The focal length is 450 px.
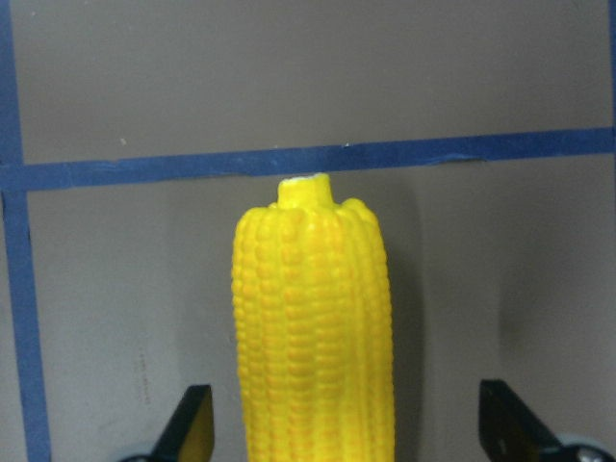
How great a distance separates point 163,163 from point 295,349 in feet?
0.291

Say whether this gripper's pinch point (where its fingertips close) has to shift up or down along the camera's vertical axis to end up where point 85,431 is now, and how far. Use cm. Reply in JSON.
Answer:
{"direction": "down", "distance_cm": 2.1}

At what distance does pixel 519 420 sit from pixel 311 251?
0.072 metres

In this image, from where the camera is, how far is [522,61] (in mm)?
167

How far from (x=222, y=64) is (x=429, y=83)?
7.8 centimetres

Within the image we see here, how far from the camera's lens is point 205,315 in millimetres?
174

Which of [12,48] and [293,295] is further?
[12,48]

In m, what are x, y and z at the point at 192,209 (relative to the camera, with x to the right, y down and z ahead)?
(-0.044, -0.009, 0.171)

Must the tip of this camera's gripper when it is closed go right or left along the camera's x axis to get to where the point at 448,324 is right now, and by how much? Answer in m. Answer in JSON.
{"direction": "right", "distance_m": 0.042}

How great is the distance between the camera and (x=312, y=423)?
0.431 ft

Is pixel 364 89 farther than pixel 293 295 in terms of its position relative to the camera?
Yes

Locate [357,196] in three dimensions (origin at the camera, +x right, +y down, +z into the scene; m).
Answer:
(0.018, -0.014, 0.170)

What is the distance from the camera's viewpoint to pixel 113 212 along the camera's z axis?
171 mm

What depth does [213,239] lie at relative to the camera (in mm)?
172

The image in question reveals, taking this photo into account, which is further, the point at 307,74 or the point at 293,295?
the point at 307,74

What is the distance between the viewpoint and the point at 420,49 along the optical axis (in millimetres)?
167

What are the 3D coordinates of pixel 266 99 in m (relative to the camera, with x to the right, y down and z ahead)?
(-0.016, -0.050, 0.168)

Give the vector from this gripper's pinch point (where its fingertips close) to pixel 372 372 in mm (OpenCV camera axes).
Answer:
(7, -15, -23)

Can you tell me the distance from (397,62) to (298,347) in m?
0.110

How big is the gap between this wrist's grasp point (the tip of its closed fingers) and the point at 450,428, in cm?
5.0

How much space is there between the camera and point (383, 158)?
0.555ft

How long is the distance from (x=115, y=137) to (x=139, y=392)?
3.92 inches

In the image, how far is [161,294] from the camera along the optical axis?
173 mm

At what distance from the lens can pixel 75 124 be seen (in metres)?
0.169

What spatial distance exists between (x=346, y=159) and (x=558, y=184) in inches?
3.21
